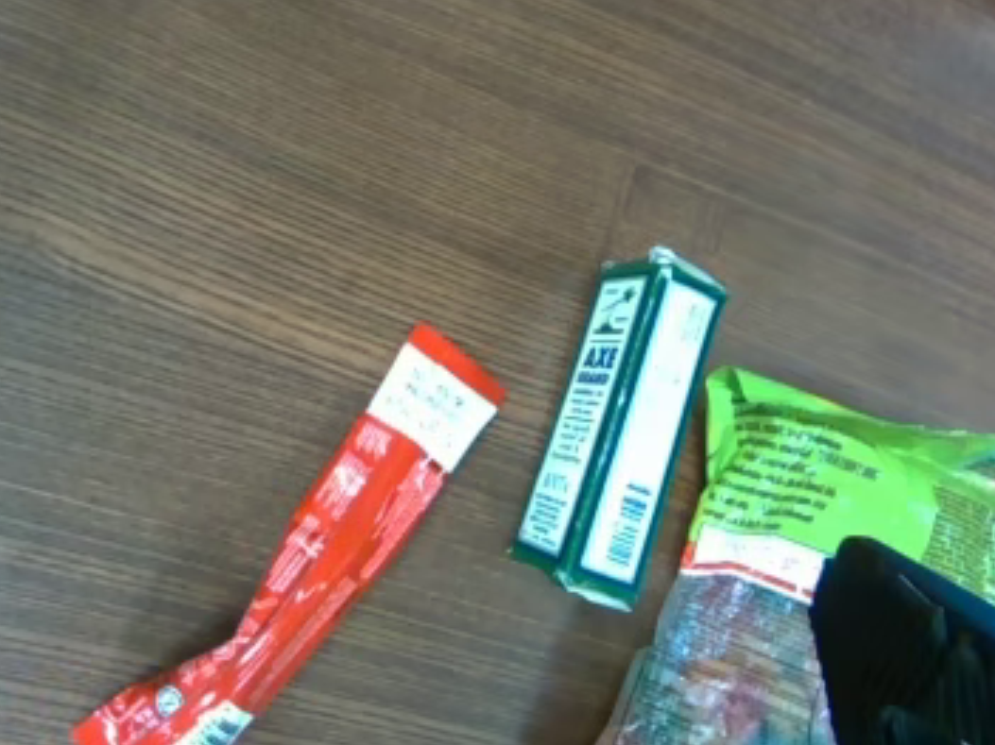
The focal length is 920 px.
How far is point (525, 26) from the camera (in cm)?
29.8
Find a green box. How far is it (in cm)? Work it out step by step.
Pixel: (585, 533)
Edges: (570, 588), (677, 256)
Size in pixels = √((677 - 570)² + (588 - 256)²) = 349 px
Physical size ≈ 9.7 cm
Depth = focal length × physical size / size in pixels = 920 × 9.7 / 349 = 25.6 cm
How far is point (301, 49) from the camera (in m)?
0.277
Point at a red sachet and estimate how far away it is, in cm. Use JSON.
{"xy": [165, 729], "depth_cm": 23.6}
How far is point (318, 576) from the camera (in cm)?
24.6
